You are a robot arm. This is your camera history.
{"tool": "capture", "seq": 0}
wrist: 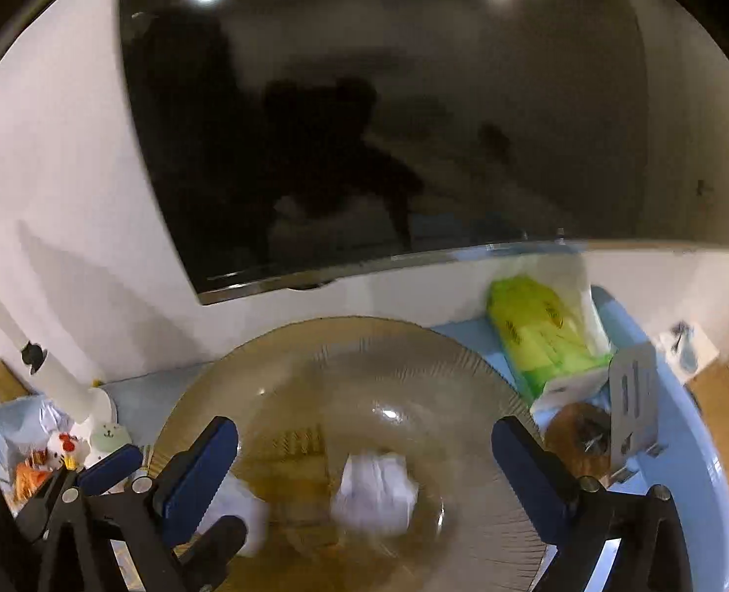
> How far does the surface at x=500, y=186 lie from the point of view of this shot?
13.8 centimeters
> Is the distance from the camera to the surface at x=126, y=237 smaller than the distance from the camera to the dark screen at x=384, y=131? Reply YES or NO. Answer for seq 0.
NO
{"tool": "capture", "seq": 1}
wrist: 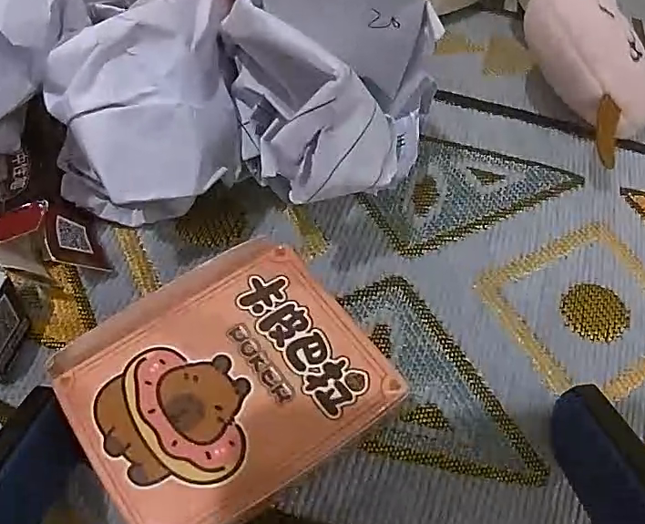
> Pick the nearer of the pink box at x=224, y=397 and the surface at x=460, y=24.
The pink box at x=224, y=397
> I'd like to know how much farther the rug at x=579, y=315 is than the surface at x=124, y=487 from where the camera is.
2.7 centimeters
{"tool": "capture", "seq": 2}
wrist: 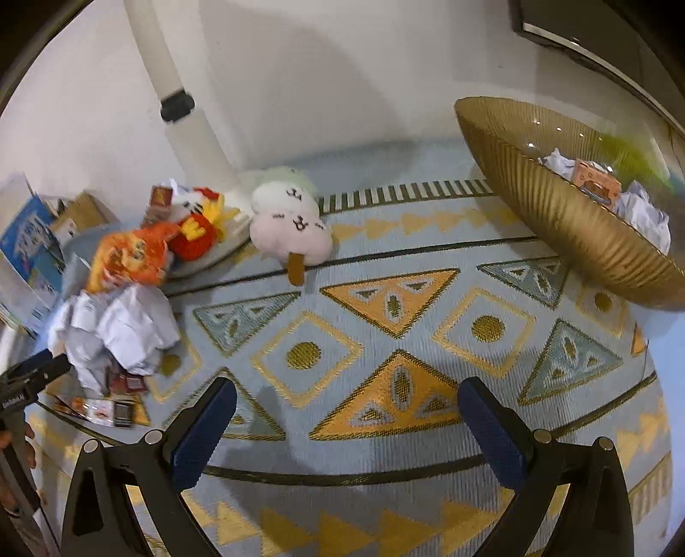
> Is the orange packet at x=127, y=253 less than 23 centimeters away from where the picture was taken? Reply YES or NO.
YES
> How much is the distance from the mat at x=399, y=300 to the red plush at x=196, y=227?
13.3 centimeters
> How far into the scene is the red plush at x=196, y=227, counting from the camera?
14.8 centimeters
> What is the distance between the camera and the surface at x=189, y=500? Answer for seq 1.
9.2 centimeters
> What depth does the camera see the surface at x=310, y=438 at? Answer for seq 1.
9.8 centimeters
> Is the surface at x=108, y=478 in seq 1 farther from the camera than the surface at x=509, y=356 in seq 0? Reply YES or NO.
NO
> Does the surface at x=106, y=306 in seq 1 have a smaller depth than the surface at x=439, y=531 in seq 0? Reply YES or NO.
YES
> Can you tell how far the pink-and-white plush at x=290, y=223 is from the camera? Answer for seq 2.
13.7 centimeters
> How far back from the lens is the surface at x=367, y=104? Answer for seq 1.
11.0 centimeters
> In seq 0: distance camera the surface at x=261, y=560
15.2 centimeters
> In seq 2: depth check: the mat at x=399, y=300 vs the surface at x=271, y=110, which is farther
The surface at x=271, y=110
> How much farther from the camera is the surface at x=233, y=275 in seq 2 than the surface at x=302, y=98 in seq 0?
6.0 centimeters
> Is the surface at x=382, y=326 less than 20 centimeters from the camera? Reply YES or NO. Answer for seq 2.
YES
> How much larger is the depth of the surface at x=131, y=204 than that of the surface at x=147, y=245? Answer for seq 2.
16.8 centimeters
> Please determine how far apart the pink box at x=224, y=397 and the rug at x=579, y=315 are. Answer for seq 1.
8.0 centimeters
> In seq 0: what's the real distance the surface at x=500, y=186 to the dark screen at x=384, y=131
6.6 centimeters
